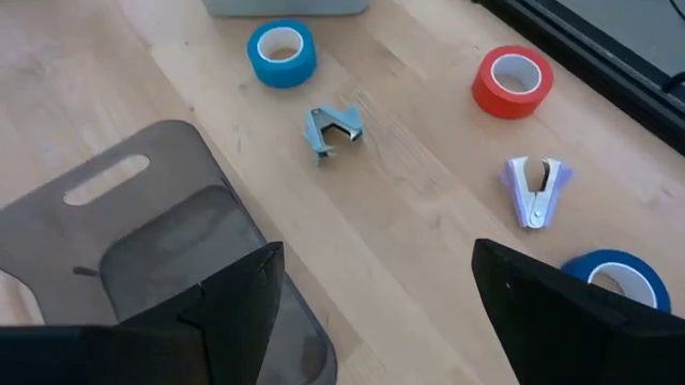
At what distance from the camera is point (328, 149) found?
0.274 meters

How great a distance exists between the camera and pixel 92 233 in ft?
0.836

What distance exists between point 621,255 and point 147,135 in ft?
1.077

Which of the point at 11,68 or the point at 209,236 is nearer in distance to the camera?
the point at 209,236

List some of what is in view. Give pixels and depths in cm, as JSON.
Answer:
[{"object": "dark blue roll", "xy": [605, 275], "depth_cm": 23.6}]

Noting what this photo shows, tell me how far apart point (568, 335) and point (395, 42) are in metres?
0.331

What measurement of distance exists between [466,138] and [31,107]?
41.6 centimetres

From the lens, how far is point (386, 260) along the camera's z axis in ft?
0.872

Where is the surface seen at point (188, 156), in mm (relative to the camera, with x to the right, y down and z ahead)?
(-114, -28, 253)

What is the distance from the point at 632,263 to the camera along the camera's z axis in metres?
0.231

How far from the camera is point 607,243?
0.262 metres

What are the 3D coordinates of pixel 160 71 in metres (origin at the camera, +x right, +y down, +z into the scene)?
(-0.185, -0.125, 0.344)

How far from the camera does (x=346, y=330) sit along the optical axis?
0.815 feet

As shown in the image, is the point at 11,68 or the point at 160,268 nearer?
the point at 160,268

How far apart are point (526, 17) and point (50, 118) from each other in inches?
18.39

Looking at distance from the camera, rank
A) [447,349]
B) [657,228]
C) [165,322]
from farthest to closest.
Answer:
[657,228] → [447,349] → [165,322]

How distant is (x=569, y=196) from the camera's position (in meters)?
0.277

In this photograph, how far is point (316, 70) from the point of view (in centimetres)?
33.6
